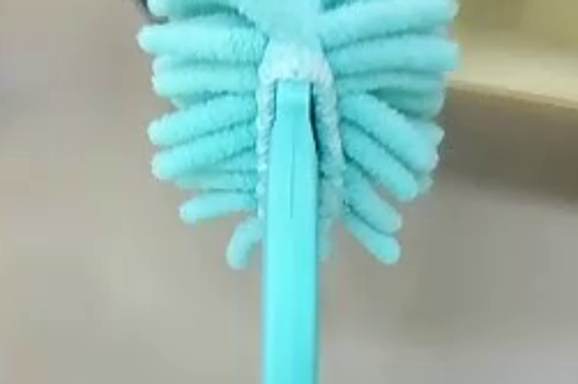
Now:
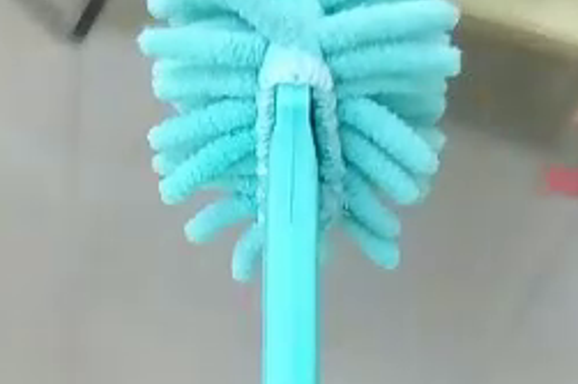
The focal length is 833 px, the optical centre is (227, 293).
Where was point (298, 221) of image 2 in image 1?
moved
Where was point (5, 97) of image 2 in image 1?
[201, 273]
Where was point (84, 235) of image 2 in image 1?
out of view
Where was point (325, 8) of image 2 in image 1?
moved
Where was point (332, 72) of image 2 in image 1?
moved
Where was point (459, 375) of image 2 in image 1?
out of view
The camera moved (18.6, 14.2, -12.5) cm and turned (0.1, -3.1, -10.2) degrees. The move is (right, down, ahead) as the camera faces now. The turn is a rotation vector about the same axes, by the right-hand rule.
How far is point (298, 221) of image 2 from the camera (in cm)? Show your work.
Same point in image 1: it moved, so can't triangulate
Depth ≈ 13.9 cm
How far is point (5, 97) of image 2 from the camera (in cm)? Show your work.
Same point in image 1: (201, 273)
Lens distortion: too large to triangulate
Depth ≈ 62.2 cm
